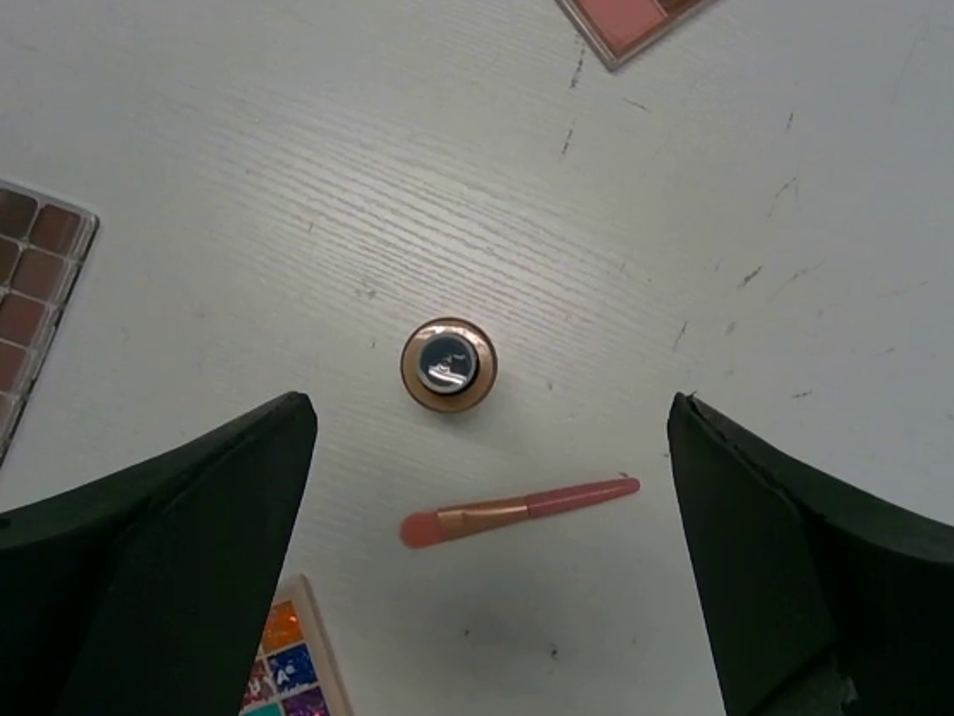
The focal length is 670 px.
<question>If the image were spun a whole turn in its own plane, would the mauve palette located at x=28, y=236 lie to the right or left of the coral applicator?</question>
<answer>Left.</answer>
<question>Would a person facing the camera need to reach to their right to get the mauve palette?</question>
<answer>Yes.</answer>
